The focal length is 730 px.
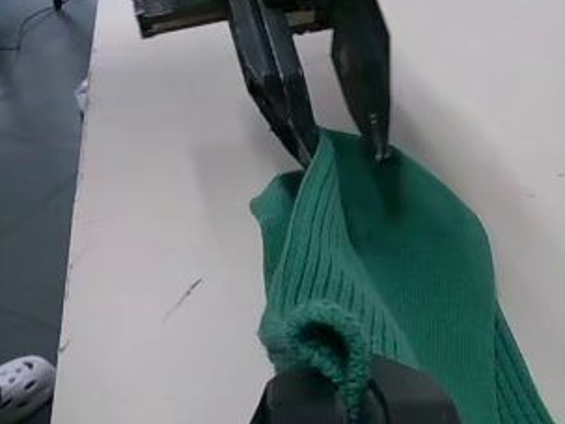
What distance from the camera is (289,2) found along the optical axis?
0.806ft

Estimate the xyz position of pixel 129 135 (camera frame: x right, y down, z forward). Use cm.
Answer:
(-6.3, -3.1, 30.7)

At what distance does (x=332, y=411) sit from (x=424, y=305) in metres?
0.130

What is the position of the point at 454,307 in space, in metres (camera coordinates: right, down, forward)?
(0.046, 0.026, 0.196)

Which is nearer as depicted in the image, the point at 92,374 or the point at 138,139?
the point at 92,374

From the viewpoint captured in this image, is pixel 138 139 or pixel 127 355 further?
pixel 138 139

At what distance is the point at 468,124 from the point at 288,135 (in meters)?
0.084

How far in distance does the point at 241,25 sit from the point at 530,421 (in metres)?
0.151

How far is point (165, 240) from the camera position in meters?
0.252

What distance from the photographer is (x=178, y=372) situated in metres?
0.206

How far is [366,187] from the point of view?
0.239m

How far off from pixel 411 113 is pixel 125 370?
158 mm

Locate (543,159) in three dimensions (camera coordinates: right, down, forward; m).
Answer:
(0.094, -0.018, 0.265)

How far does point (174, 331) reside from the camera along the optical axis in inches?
8.60

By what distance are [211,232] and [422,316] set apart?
3.43 inches

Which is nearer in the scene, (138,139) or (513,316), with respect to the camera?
(513,316)

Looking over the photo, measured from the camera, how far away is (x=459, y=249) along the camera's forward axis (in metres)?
0.214

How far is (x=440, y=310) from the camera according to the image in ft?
0.641

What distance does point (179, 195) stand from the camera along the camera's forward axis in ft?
0.886

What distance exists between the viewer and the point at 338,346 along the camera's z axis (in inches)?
3.34

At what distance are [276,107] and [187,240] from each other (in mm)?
54
